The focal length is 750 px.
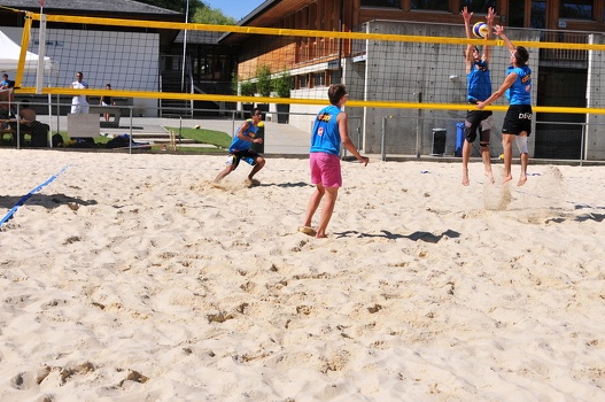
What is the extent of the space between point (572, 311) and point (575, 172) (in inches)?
430

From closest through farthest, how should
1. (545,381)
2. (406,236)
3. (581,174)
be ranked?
(545,381) → (406,236) → (581,174)

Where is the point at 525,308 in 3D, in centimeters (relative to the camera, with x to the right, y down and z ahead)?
(132, 64, 445)

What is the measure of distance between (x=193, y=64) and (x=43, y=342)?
41.2m

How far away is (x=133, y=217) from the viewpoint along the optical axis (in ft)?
22.7

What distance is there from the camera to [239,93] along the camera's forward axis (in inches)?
1141

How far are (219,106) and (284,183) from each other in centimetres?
2476

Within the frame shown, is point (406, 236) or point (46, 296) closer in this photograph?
point (46, 296)

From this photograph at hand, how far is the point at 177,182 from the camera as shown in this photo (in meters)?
9.84

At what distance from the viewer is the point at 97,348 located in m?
3.55

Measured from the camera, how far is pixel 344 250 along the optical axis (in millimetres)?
5779

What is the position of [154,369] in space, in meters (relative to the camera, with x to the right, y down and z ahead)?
(-0.64, 0.72, 3.31)

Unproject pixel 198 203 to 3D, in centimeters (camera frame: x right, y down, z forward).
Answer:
(-107, 3, 779)

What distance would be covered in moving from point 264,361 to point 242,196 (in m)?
5.18

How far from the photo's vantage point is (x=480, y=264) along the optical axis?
545 cm

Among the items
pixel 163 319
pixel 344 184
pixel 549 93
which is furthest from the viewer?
pixel 549 93

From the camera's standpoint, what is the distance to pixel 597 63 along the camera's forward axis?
18.8 meters

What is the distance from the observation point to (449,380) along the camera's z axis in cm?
326

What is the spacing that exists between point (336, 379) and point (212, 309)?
46.6 inches

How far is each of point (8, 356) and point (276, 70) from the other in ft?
86.6

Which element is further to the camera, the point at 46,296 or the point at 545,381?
the point at 46,296

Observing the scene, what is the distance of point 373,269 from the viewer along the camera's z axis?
524cm

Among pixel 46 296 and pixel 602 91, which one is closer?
pixel 46 296
